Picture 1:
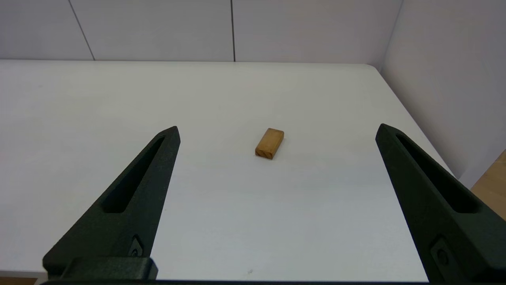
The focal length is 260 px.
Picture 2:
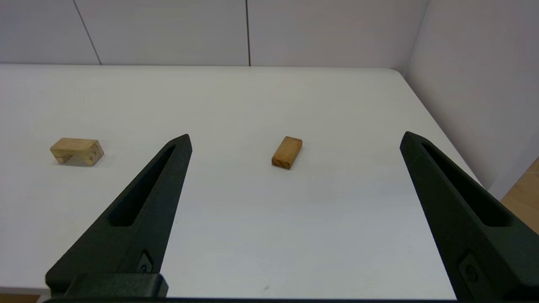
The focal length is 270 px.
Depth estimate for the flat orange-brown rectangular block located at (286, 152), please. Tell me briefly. 14.9in.
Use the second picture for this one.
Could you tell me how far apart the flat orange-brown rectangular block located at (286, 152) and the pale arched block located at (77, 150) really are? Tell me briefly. About 11.3in apart.
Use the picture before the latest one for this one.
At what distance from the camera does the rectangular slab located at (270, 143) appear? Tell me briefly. Estimated at 14.8in.
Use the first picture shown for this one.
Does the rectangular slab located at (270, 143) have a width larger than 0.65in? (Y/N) Y.
